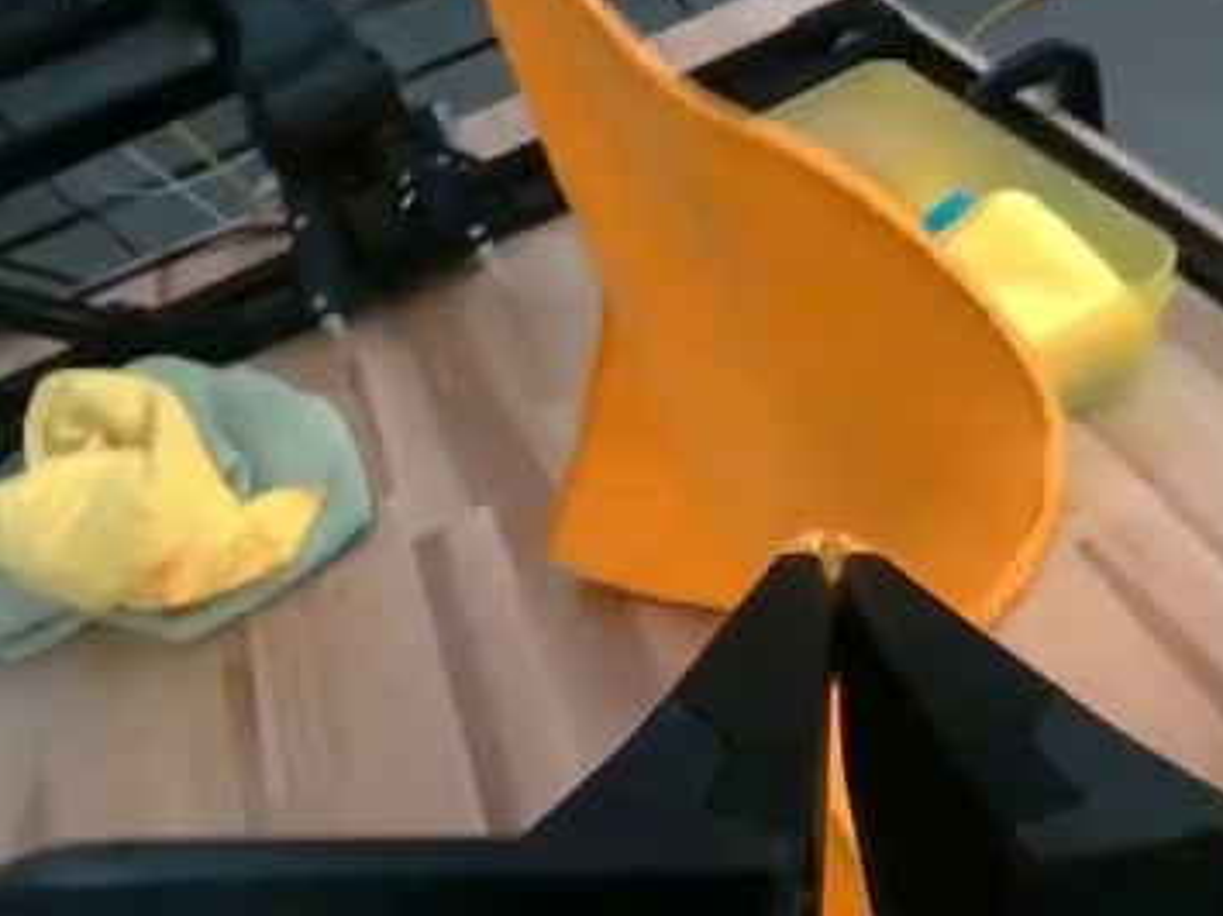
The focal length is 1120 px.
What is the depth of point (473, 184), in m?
0.740
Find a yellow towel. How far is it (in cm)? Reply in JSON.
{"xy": [118, 528], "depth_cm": 52.1}
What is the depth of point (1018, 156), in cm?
65.0
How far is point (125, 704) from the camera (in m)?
0.533
